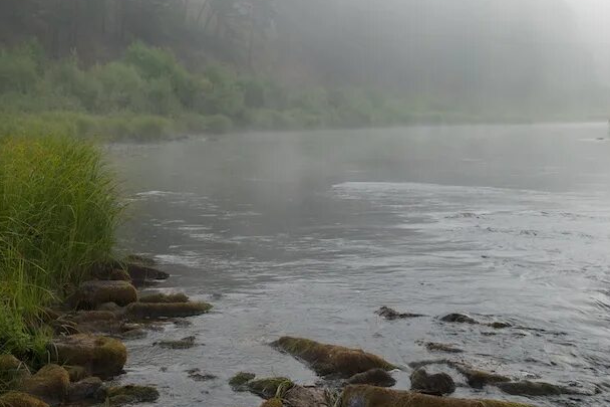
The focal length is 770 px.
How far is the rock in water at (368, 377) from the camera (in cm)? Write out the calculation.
Edge pixels: (346, 381), (395, 379)
True span ≈ 38.9 cm
Span in the image = √((395 - 346)² + (381 - 379)²) = 49 px
Distance from the camera = focal length · true span / span in the image = 770 · 38.9 / 49 = 611.3 cm
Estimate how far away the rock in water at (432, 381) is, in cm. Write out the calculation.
Edge pixels: (409, 377), (455, 388)
True span ≈ 36.6 cm
Span in the image = √((455 - 409)² + (388 - 377)²) = 47 px
Distance from the camera = focal length · true span / span in the image = 770 · 36.6 / 47 = 599.6 cm
